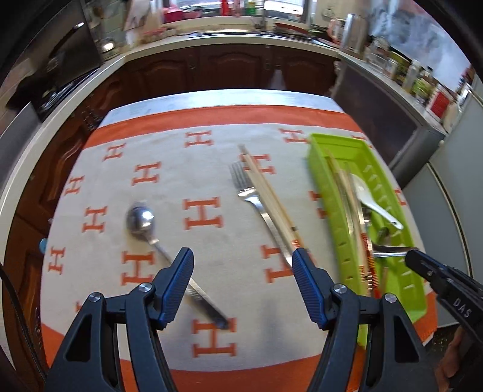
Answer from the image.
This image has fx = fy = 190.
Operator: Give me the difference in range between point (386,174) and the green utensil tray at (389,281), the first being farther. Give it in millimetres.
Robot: 108
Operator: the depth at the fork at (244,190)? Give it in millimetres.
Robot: 253
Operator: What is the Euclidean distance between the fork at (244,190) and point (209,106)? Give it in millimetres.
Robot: 243
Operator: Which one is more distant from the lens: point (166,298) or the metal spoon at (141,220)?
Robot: metal spoon at (141,220)
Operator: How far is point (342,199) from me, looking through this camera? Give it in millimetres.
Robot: 227
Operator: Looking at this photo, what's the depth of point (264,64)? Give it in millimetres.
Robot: 718
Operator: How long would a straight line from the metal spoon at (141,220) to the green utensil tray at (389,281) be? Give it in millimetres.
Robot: 347
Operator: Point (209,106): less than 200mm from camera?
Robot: no
